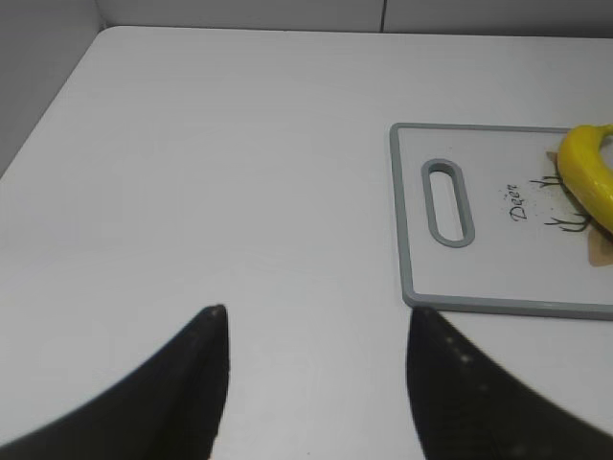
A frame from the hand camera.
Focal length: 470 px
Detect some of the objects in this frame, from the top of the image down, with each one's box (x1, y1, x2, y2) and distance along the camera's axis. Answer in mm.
white cutting board: [391, 124, 613, 318], 407 mm
yellow banana: [557, 125, 613, 233], 432 mm

